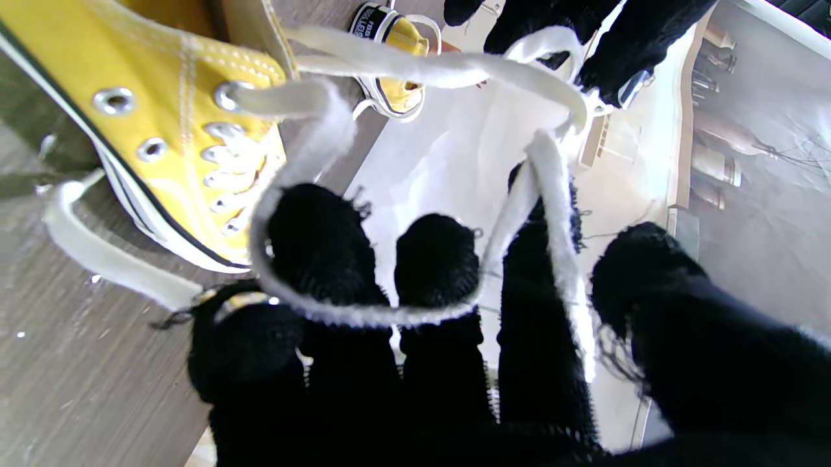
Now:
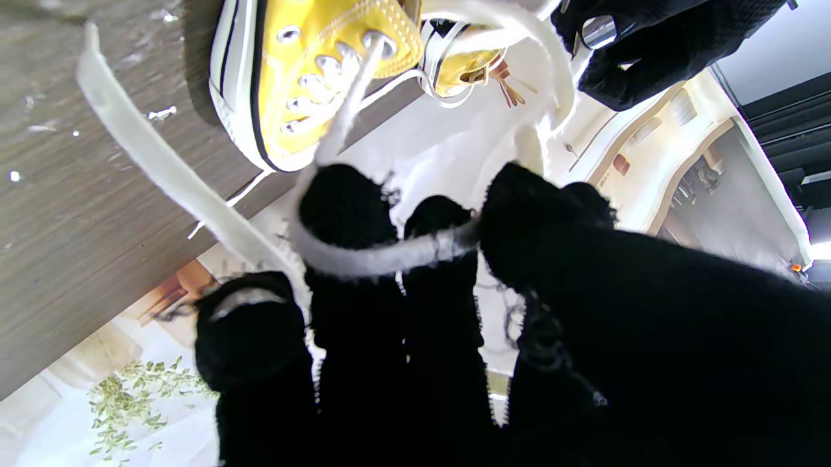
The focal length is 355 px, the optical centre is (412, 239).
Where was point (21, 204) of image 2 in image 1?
[14, 418]
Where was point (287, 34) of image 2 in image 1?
[150, 150]
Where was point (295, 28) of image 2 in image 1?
[156, 140]
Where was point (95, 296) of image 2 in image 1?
[158, 445]
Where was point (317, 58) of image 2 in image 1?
[202, 154]
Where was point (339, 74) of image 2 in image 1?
[237, 156]
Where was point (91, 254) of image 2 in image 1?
[125, 418]
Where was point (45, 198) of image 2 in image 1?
[36, 401]
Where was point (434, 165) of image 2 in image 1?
[429, 177]
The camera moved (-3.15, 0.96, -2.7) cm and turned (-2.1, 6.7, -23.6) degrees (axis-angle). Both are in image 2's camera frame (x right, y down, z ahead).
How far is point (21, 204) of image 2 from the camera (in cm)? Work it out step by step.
In image 1: (14, 418)
Lens distortion: too large to triangulate
Depth by eye ≈ 16.0 cm
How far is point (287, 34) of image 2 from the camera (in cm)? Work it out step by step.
In image 1: (150, 150)
Lens distortion: small
With the camera's turn undone = (150, 150) rotated by (2.1, -6.7, 23.6) degrees = (145, 10)
Shift in x = 145 - 287 = -142 px
Pixels from centre = 145 - 412 = -267 px
Depth = (focal length · move right - pixels from centre · move ahead) / shift = (355 · (-3.15) - (-267) · (-2.7)) / (-142) = (-1118.25 - 720.9) / (-142) = -1839.15 / (-142) = 13.0 cm
